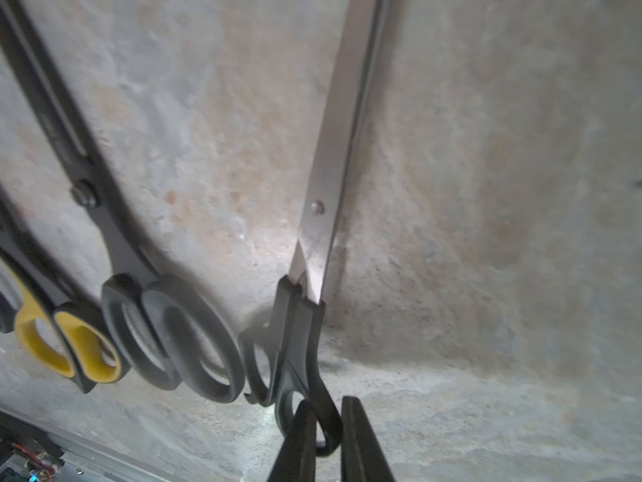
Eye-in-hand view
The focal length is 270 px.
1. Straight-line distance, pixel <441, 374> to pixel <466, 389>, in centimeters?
1 cm
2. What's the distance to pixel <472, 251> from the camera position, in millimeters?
71 mm
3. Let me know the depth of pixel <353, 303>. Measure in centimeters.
9 cm
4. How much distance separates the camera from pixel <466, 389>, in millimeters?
93 mm
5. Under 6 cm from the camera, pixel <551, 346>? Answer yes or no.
No
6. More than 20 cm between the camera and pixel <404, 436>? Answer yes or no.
No
